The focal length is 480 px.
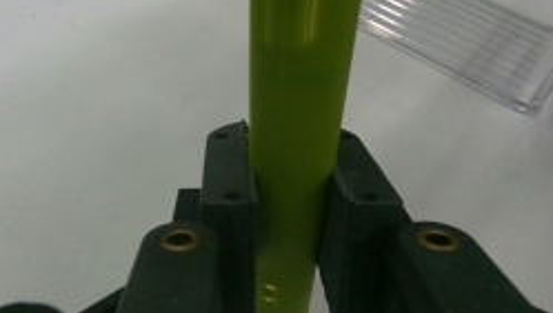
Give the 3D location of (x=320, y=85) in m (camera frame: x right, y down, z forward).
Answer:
(0.007, -0.011, 0.074)

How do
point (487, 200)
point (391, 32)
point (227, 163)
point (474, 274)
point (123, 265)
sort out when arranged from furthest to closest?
point (391, 32), point (487, 200), point (123, 265), point (227, 163), point (474, 274)

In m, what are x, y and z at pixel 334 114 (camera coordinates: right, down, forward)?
(0.009, -0.007, 0.079)

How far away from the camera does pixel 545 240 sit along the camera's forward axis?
0.213m

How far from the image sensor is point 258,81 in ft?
0.247

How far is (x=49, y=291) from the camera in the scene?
6.32 inches

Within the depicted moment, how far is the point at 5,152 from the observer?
0.192 metres

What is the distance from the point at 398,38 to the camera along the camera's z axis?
0.937 feet

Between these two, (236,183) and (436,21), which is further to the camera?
(436,21)

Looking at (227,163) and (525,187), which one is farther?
(525,187)

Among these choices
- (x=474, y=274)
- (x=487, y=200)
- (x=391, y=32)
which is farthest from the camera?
(x=391, y=32)

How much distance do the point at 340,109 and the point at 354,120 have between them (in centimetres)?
16.4

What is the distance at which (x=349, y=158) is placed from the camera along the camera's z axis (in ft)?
0.302

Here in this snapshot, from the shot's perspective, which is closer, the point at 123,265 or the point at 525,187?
the point at 123,265

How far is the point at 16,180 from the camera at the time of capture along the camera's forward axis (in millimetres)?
184

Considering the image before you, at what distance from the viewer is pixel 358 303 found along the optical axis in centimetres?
8.3

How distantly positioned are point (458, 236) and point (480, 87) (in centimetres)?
21.7

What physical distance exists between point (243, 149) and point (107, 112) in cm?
14.1

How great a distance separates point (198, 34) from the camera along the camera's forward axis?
0.863ft

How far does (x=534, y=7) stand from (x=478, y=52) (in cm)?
3.5

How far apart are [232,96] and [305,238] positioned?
153 mm

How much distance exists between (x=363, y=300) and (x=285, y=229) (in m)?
0.018

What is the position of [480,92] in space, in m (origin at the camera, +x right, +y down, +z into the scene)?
(0.111, -0.036, 0.270)
